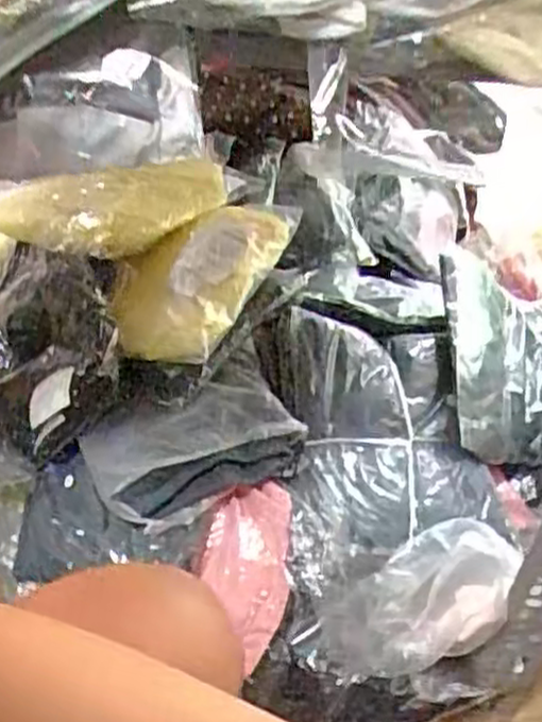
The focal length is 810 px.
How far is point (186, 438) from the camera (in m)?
0.75
